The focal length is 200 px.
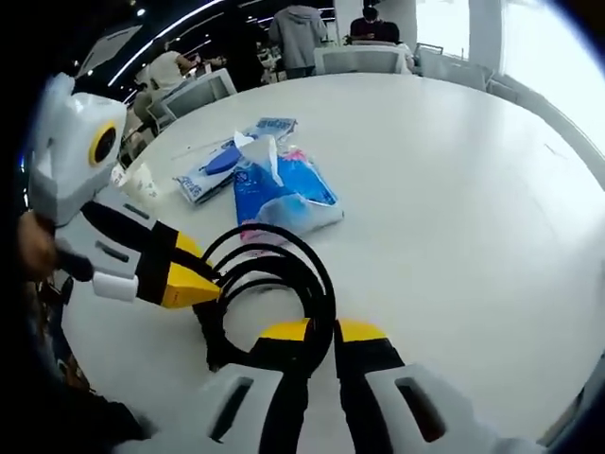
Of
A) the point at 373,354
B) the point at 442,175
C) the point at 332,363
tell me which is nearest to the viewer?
the point at 373,354

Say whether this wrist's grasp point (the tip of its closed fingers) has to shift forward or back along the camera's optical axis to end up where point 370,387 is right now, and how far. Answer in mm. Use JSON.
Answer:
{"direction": "back", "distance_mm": 75}

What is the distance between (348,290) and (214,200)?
221 millimetres

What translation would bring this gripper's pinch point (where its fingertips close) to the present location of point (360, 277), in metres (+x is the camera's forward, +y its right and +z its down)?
(0.041, 0.025, -0.015)

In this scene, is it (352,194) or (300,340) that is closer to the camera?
(300,340)

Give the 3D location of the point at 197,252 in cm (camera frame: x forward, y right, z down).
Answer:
(14.3, -10.0, 1.7)

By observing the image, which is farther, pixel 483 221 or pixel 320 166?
pixel 320 166

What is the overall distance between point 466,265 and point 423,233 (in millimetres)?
58

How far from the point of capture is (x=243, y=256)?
192mm

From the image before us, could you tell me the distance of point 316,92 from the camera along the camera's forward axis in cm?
51.8

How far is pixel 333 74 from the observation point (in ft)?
2.410

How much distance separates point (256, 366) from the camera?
0.063 metres

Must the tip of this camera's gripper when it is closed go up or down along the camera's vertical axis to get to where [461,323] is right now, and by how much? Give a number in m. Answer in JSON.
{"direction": "down", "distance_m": 0.025}

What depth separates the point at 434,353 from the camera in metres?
0.119

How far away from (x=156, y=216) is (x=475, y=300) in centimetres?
46.0

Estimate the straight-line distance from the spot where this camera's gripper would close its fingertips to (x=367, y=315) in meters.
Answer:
0.037

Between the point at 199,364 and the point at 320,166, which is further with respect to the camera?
the point at 320,166

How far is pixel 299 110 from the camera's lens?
424mm

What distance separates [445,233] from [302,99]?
0.511 m

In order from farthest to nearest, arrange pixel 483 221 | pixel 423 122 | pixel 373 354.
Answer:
pixel 423 122
pixel 483 221
pixel 373 354

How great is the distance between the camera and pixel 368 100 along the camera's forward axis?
421 mm

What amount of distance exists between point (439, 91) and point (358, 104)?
0.413 metres

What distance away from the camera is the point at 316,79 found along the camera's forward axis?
66.3cm

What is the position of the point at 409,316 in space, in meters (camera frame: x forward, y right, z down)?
(0.142, 0.075, 0.070)

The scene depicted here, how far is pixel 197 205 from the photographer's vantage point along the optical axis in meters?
0.261

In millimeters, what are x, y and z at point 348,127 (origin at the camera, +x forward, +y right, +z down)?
(333, 55, -192)

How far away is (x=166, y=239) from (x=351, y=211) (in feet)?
0.589
